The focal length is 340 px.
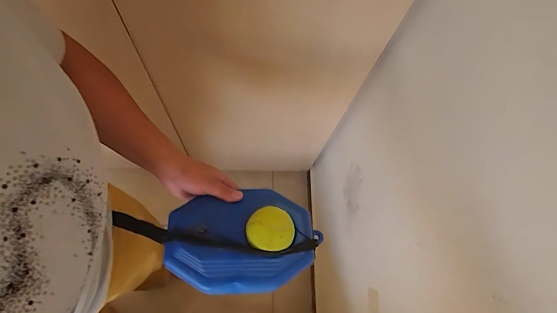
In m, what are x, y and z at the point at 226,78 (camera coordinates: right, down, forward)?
(-0.113, -0.169, 0.747)

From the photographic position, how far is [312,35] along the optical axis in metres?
0.608

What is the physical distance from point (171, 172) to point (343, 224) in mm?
554

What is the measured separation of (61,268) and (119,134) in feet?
0.774

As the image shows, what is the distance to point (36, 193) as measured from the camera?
0.255 meters

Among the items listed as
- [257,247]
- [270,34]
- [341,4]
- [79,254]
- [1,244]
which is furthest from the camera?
[270,34]

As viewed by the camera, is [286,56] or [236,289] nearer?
[236,289]

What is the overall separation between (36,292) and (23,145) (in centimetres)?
10.5

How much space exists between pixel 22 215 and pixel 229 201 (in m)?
0.265

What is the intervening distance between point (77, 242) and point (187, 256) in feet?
0.578

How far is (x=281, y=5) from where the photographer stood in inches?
22.85

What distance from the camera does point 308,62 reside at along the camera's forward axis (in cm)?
66.5

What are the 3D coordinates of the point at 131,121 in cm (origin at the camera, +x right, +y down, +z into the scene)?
(-20.1, -4.7, 46.9)

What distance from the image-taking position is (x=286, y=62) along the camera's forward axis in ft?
2.239

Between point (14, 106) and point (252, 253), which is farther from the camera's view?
point (252, 253)

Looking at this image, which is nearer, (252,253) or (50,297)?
(50,297)

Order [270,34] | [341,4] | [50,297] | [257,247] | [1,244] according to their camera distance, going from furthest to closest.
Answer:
1. [270,34]
2. [341,4]
3. [257,247]
4. [50,297]
5. [1,244]

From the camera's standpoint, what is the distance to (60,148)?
10.70 inches

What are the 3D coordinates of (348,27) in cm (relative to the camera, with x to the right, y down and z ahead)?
(11.4, -20.9, 55.7)

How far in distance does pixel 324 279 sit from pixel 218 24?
94.6cm

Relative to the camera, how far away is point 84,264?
0.297 meters

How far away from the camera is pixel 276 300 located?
1317 millimetres

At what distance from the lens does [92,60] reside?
0.440 m
